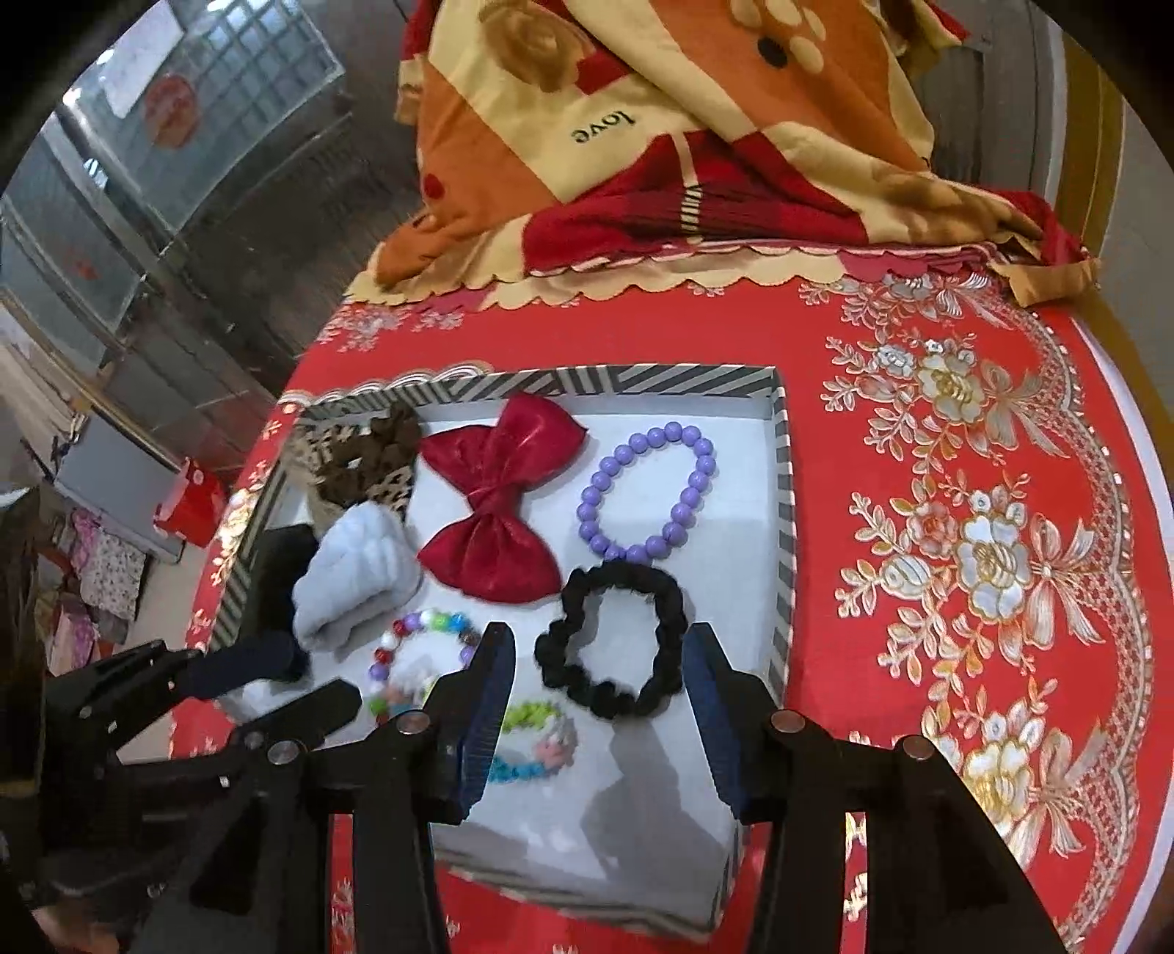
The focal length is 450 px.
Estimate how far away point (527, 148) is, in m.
0.31
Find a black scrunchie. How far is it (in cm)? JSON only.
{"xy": [605, 700], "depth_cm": 16.7}
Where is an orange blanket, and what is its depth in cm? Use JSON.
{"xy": [580, 130], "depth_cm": 29.8}
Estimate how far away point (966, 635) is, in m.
0.14
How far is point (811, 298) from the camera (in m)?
0.25
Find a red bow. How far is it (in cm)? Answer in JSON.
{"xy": [486, 555], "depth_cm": 20.6}
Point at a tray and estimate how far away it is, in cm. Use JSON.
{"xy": [629, 839], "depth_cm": 14.7}
